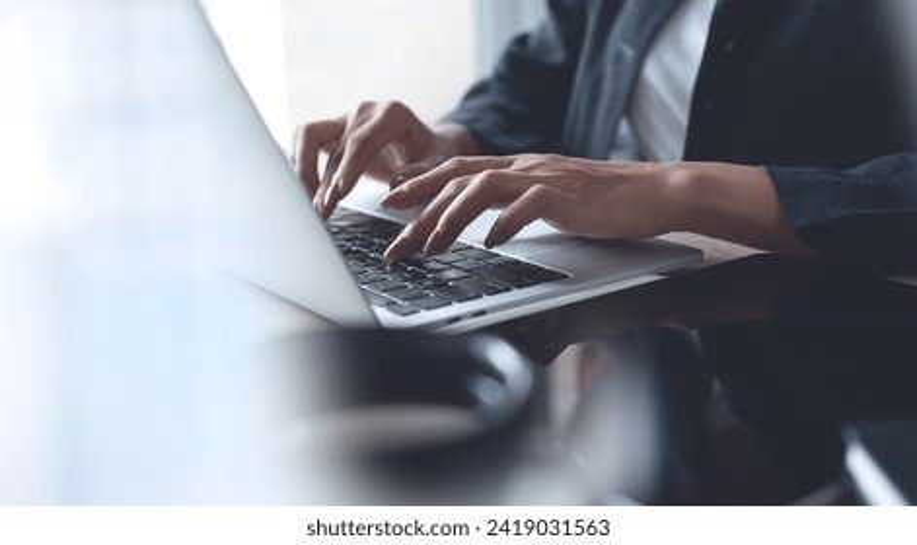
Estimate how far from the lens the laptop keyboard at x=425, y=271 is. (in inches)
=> 33.6 in or so.
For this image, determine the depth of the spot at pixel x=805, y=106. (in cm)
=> Its depth is about 115.2 cm.
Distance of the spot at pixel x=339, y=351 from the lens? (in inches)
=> I'd estimate 27.0 in.
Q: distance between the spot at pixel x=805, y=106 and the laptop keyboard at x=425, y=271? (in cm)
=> approx 42.4 cm
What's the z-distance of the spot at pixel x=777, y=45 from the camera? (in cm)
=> Maybe 113.5 cm.
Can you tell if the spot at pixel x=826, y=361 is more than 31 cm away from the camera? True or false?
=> True
